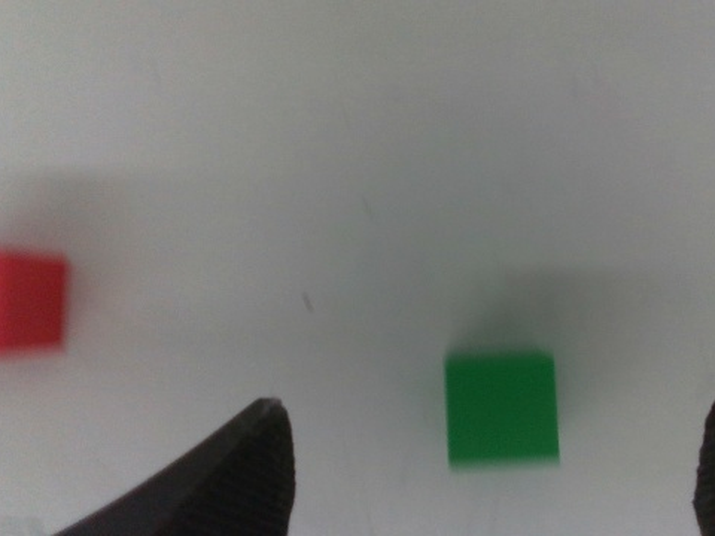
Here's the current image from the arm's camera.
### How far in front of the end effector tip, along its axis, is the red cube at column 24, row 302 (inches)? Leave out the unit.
7.1

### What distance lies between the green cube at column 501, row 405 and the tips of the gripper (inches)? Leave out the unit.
7.1

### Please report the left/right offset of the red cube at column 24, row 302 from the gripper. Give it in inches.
8.0 to the left

